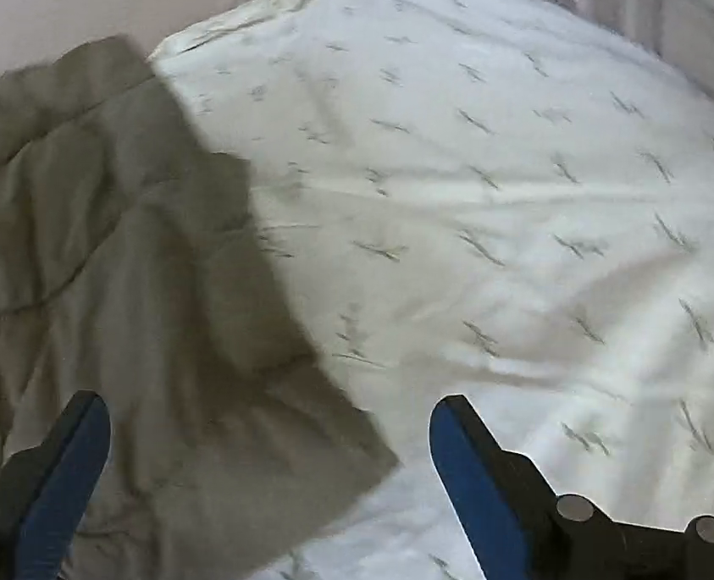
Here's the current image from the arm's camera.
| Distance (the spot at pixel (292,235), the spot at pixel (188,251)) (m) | 0.100 |
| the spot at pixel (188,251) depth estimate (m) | 0.174 |
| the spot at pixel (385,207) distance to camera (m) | 0.272 |
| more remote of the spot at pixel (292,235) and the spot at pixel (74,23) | spot at pixel (74,23) |
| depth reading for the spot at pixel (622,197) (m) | 0.247 |
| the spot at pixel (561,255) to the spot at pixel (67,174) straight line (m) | 0.232 |
